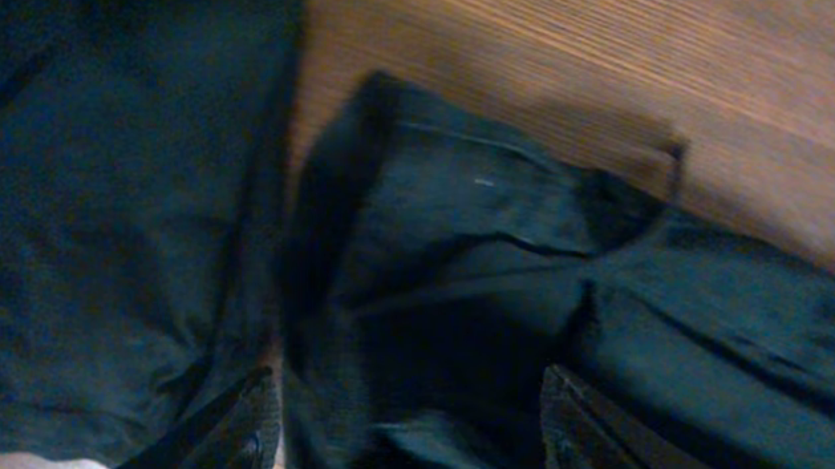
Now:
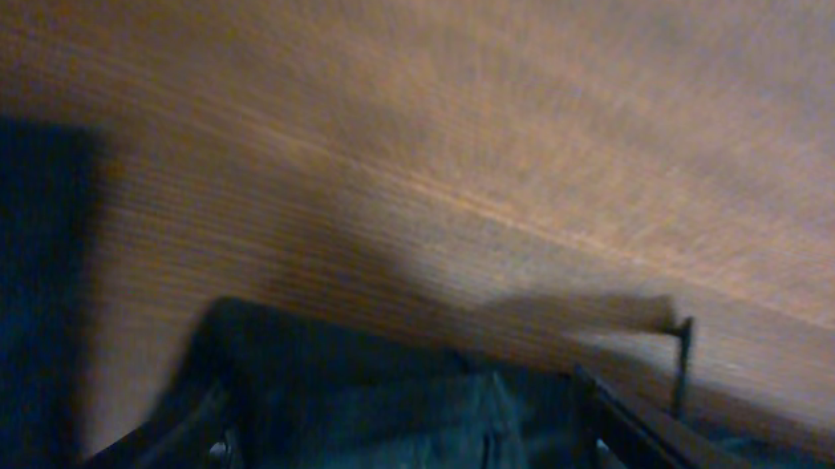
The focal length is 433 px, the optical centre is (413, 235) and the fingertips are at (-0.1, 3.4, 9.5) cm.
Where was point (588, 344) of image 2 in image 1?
[608, 150]
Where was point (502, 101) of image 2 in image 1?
out of view
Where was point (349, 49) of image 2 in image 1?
out of view
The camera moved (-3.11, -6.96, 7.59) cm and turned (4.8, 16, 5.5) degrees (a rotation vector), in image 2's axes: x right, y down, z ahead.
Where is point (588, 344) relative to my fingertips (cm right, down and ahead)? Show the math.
Match in image 1: (608, 150)
Lens distortion: small
Corrected for the turn = (608, 150) rotated by (-4.8, -16, -5.5) degrees = (468, 181)
Parallax in y = 181 − 344 = -163 px
Pixels from centre = 181 − 235 = -54 px
Depth = (focal length × move down − pixels from centre × move ahead) ÷ parallax = (433 × (-6.96) − (-54) × 7.59) ÷ (-163) = (-3013.68 − (-409.86)) ÷ (-163) = -2603.82 ÷ (-163) = 16.0 cm
Right of the camera = (x − centre x) × depth ÷ focal length = (588 − 413) × 16.0 ÷ 433 = 6.5 cm
Down from the camera = (y − centre y) × depth ÷ focal length = (344 − 235) × 16.0 ÷ 433 = 4.0 cm
From the fingertips = (right, down, depth) − fingertips = (6.5, 4.0, 16.0) − (-0.1, 3.4, 9.5) = (6.6, 0.6, 6.5) cm
Would closing now pinch that exact spot? no
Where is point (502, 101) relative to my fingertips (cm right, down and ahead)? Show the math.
Match in image 1: out of view, so can't triangulate
Depth ≈ 14.3 cm
Right of the camera = (x − centre x) × depth ÷ focal length = (502 − 413) × 14.3 ÷ 433 = 2.9 cm
Down from the camera = (y − centre y) × depth ÷ focal length = (101 − 235) × 14.3 ÷ 433 = -4.4 cm
From the fingertips = (right, down, depth) − fingertips = (2.9, -4.4, 14.3) − (-0.1, 3.4, 9.5) = (3.0, -7.8, 4.8) cm
Would closing now pinch that exact spot? no
